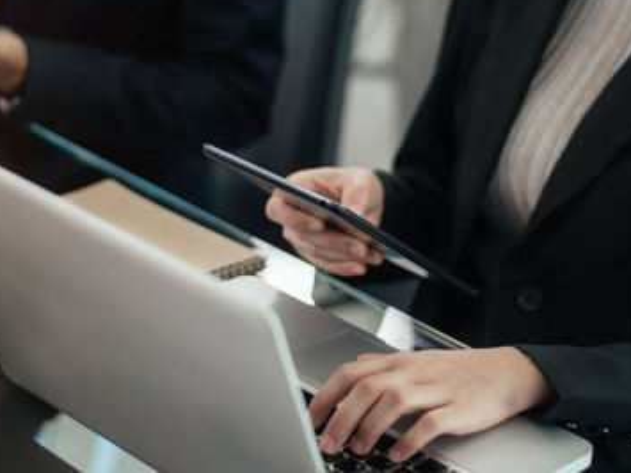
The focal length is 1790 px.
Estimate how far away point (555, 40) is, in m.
1.455
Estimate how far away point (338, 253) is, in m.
1.355
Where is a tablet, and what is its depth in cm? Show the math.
Position in the image: (342, 219)
Opposite edges: (203, 148), (477, 294)
Apparent size = √((477 - 203)² + (294 - 148)²) = 310 px
Physical size ≈ 21.3 cm
Depth = focal length · physical size / apparent size = 1790 · 21.3 / 310 = 123.0 cm
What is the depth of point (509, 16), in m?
1.464
